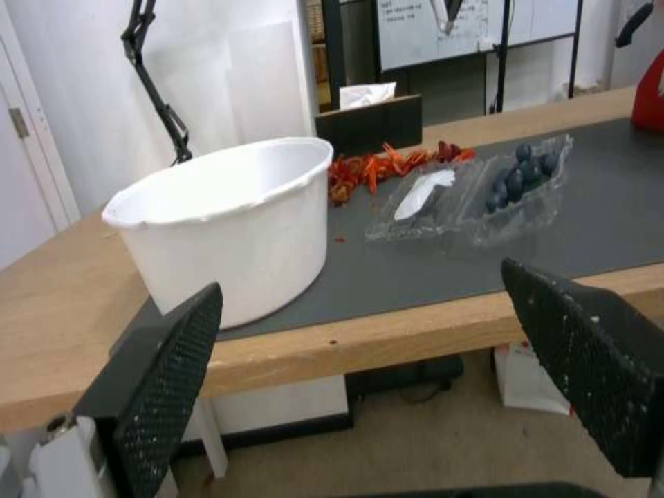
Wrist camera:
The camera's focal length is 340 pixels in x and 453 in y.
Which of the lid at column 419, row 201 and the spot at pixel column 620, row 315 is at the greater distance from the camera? That would be the lid at column 419, row 201.
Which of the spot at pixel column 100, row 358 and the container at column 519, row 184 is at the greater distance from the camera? That would be the container at column 519, row 184.
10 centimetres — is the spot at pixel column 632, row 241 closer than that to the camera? nope
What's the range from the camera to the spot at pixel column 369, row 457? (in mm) 1104 millimetres, roughly.
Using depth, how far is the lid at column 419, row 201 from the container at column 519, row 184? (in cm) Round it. roughly 12 centimetres
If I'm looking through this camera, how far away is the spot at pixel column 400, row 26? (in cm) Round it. It's 238 centimetres away.
